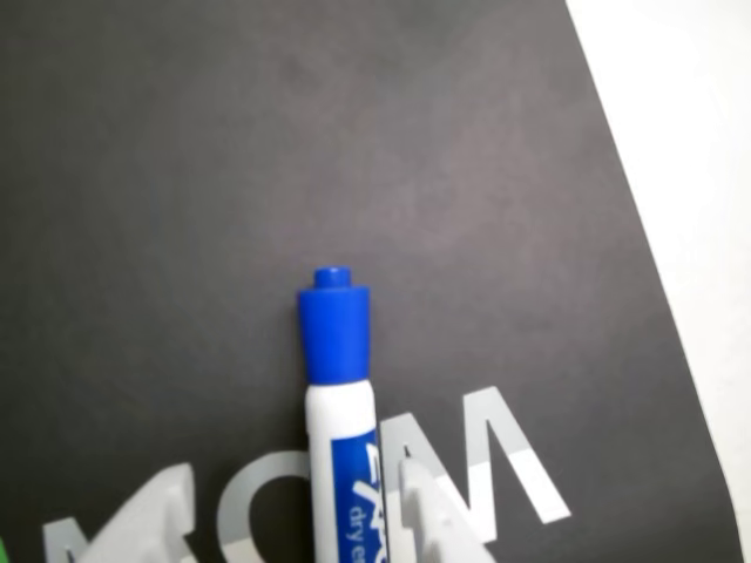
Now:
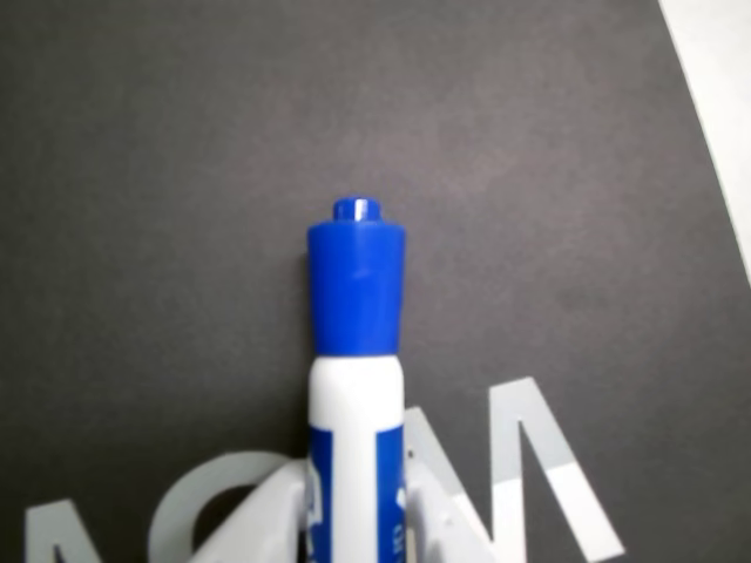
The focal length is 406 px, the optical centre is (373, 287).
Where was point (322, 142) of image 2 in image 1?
[329, 215]
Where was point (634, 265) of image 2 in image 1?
[573, 297]
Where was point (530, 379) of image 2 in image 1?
[494, 388]
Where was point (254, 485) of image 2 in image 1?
[290, 475]
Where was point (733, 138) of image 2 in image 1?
[657, 190]
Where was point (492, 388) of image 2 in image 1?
[465, 396]
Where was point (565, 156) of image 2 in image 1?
[516, 215]
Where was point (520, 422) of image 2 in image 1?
[487, 421]
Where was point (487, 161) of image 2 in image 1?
[456, 222]
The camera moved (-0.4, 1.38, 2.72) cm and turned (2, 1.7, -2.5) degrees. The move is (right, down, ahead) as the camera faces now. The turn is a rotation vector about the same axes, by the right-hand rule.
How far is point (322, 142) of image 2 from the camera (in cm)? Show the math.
In image 1: (329, 215)
Lens distortion: small
With the camera's turn undone = (329, 215) rotated by (-2, -1.7, 2.5) degrees = (320, 227)
Parallax in y = 227 - 142 = 85 px
Pixels from centre = 227 - 287 = -60 px
Depth = (focal length * move down - pixels from centre * move ahead) / parallax = (406 * 1.38 - (-60) * 2.72) / 85 = (560.28 - (-163.2)) / 85 = 723.48 / 85 = 8.5 cm
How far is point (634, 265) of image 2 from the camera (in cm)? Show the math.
In image 1: (573, 297)
Lens distortion: small
With the camera's turn undone = (573, 297) rotated by (-2, -1.7, 2.5) degrees = (558, 319)
Parallax in x = 558 - 634 = -76 px
Pixels from centre = 558 - 373 = 185 px
Depth = (focal length * move right - pixels from centre * move ahead) / parallax = (406 * (-0.4) - 185 * 2.72) / (-76) = (-162.4 - 503.2) / (-76) = -665.6 / (-76) = 8.8 cm
